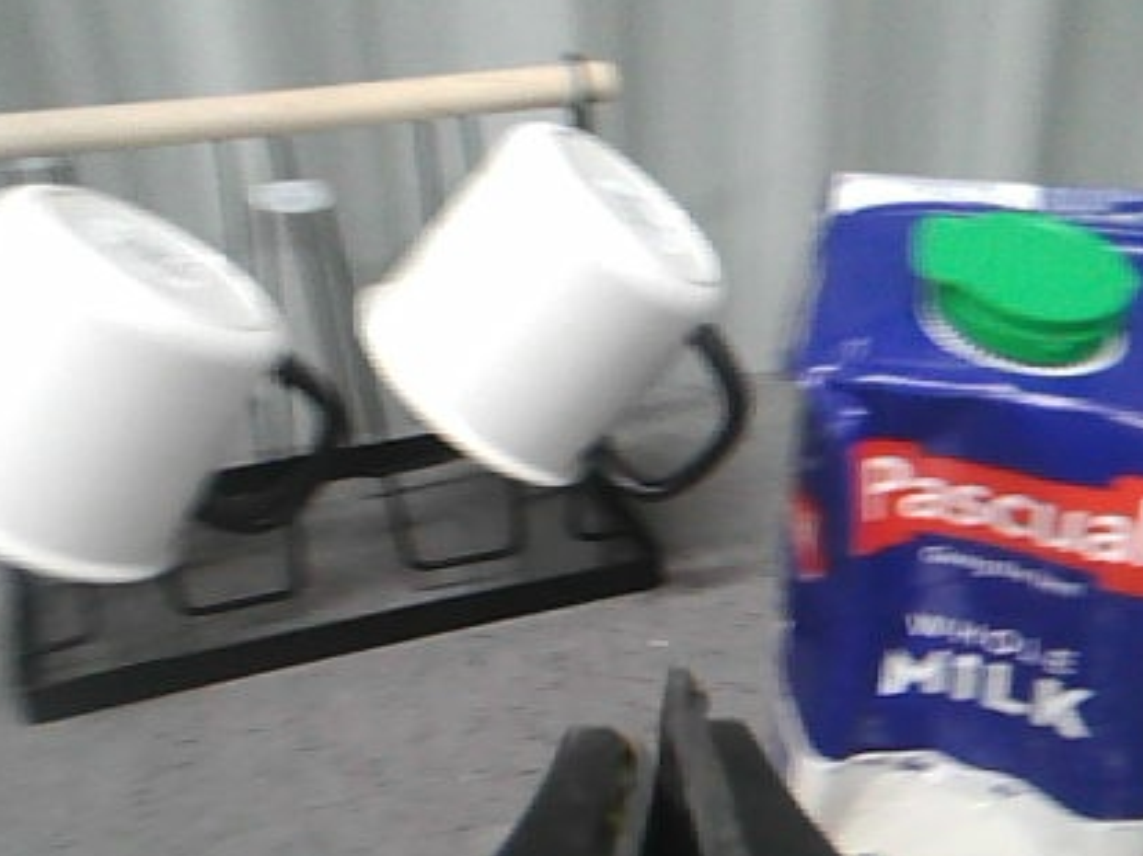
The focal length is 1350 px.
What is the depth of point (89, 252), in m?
0.368
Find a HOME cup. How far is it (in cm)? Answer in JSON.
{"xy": [556, 283], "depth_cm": 41.1}
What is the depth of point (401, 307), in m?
0.438
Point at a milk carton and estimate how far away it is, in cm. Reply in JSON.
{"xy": [1028, 401], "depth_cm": 21.3}
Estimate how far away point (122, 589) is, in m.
0.510
